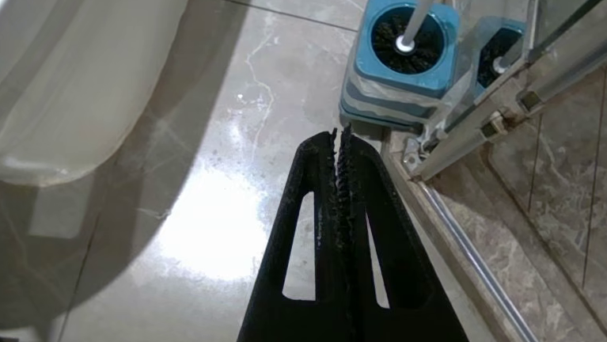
[request] What's the as-the-crow-flies distance from the spot at pixel 572,202 to the spot at pixel 142,176? Answer in cm. Digits only.
[reply] 55.7
[request] What's the as-the-crow-flies distance from the spot at pixel 435,61 to the spot at pixel 155,222? Answer in cm. Digits only.
[reply] 39.0
[request] What's the as-the-crow-flies distance from the spot at pixel 510,283 to the spot at pixel 480,253? Answer in cm. Digits only.
[reply] 4.8
[request] Could you estimate how far the spot at pixel 480,253 is from the camera? Answer in cm. Digits only.
[reply] 61.9
